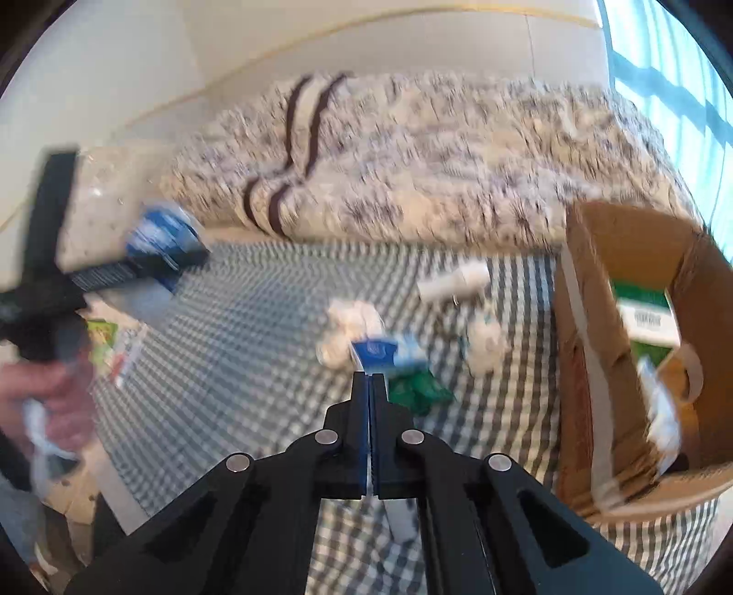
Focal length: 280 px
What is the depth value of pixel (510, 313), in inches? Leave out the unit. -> 12.9
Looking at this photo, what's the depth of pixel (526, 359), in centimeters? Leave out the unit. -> 27.6
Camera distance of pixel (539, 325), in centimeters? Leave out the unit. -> 30.1
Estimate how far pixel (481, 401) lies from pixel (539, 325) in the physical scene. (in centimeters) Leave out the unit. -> 12.7
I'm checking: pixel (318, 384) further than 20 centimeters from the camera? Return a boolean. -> true
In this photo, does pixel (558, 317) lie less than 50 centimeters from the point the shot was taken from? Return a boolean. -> true
